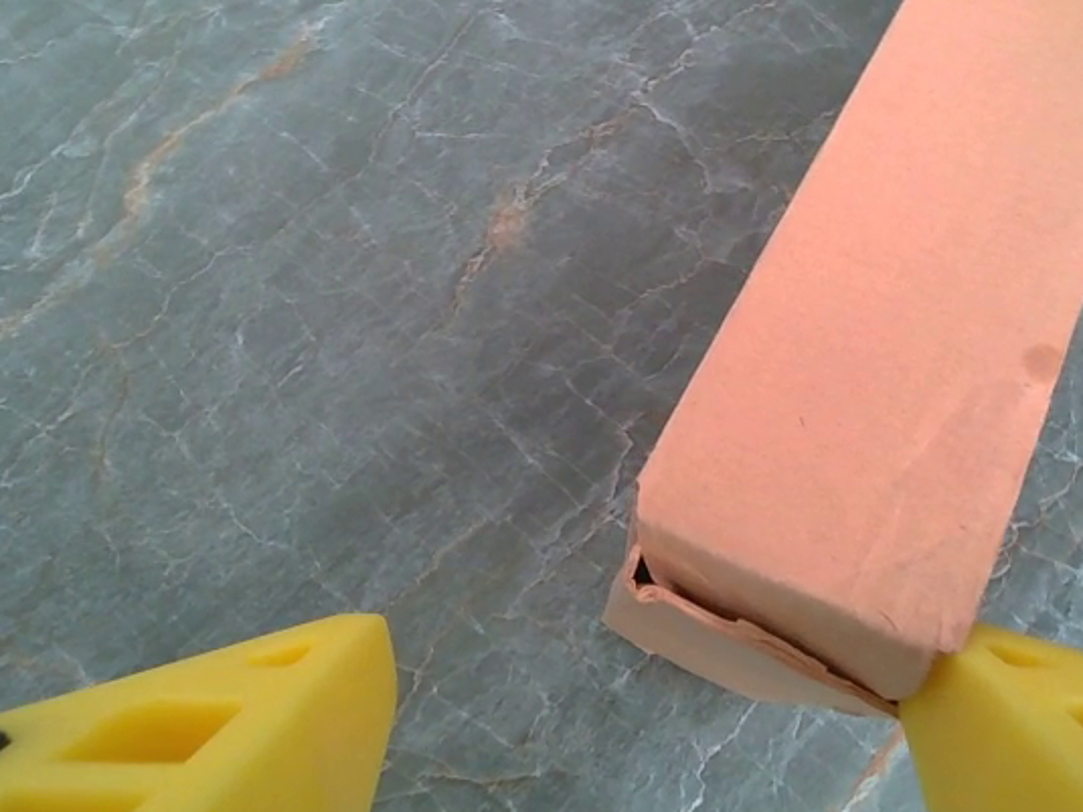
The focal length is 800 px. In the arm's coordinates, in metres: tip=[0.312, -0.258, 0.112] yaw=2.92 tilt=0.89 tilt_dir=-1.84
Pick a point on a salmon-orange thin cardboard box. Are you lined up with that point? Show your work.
Salmon-orange thin cardboard box: pixel (830, 482)
Where the gripper would land if lowered vertically: (630, 689)
Gap right in the image ≈ 0.020 m
Gap up in the image ≈ 0.017 m
Image right, in the arm's axes = (cos(yaw), sin(yaw)) = (cos(2.92), sin(2.92)) = (-0.976, 0.220)
Image up, in the arm's axes = (-sin(yaw), cos(yaw)) = (-0.220, -0.976)
Move = gap right · image right + gap up · image up = 0.020 · (-0.976, 0.220) + 0.017 · (-0.220, -0.976) = (-0.023, -0.012) m
Target = tip + move = (0.312, -0.258) + (-0.023, -0.012) = (0.289, -0.270) m
Length of the move = √((-0.023)² + (-0.012)²) = 0.026 m
Lined up (within 0.02 m)? 0.026 ≥ 0.02, so no
